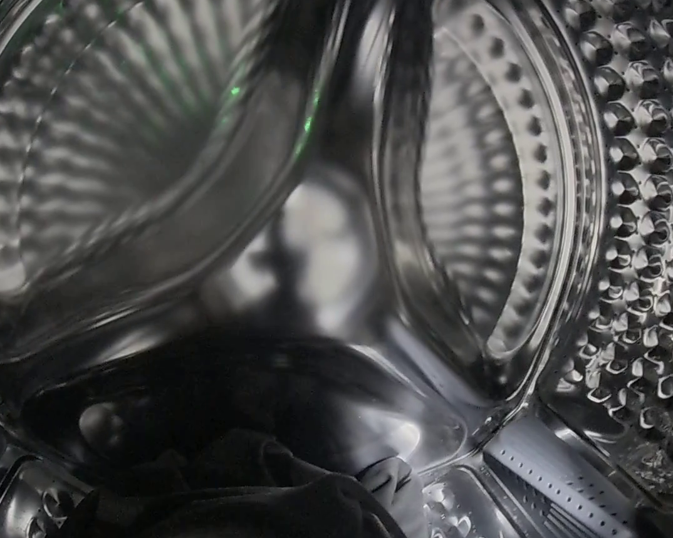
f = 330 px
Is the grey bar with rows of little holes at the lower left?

No, it's at the lower right.

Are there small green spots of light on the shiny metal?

Yes, there are small green glints on the metal near the top.

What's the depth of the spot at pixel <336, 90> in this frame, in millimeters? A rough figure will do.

Approximately 155 mm.

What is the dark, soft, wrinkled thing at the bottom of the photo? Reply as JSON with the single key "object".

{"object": "dark fabric"}

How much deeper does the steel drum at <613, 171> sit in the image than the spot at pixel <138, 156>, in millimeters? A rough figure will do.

Approximately 64 mm.

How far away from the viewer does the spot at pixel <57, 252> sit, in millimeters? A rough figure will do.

Approximately 147 mm.

